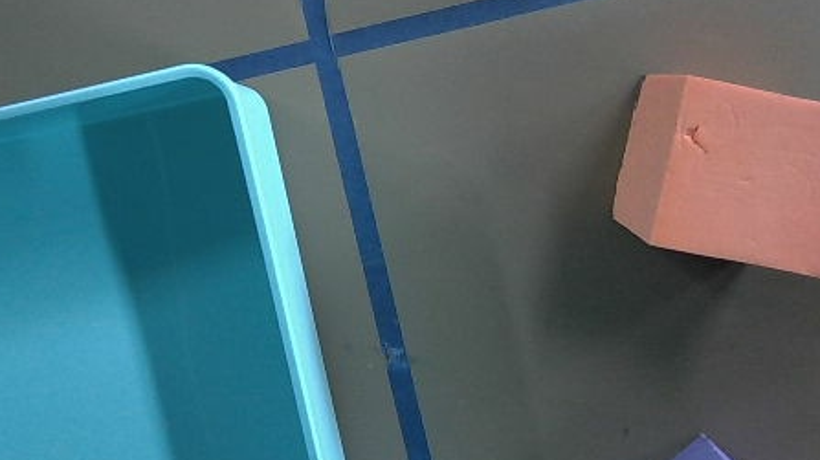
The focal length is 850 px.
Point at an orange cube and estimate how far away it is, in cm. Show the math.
Location: (738, 171)
Opposite edges: (719, 256), (754, 90)
Size in pixels = √((754 - 719)² + (256 - 90)²) = 170 px
Physical size ≈ 5.9 cm
Distance from the camera = focal length × physical size / size in pixels = 850 × 5.9 / 170 = 29.5 cm
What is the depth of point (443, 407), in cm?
36.9
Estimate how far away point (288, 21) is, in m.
0.359
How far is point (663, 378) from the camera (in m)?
0.363
